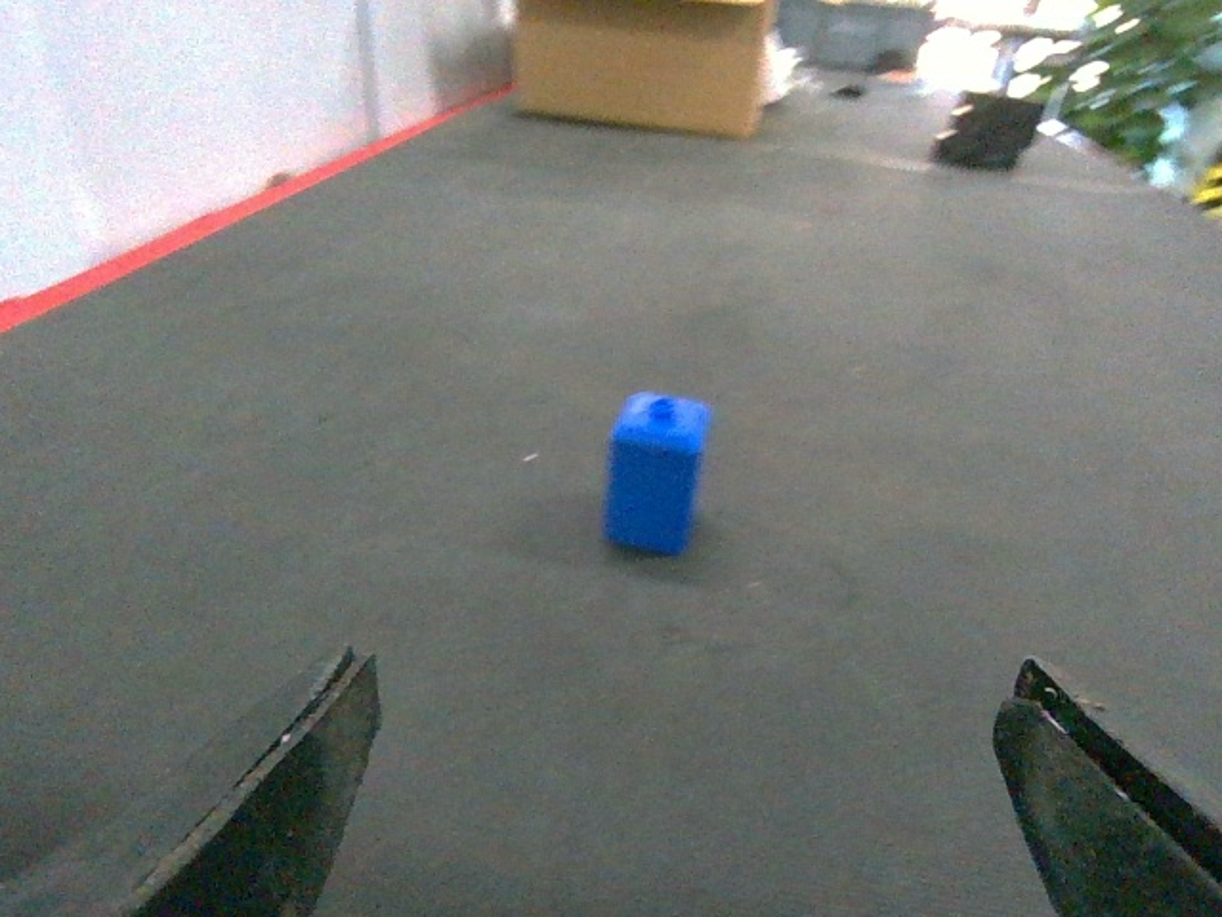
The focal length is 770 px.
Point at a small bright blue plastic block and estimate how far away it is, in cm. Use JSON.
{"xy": [659, 434], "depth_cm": 38.1}
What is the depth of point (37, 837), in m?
0.276
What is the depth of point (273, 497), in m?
0.436
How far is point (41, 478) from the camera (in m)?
0.440
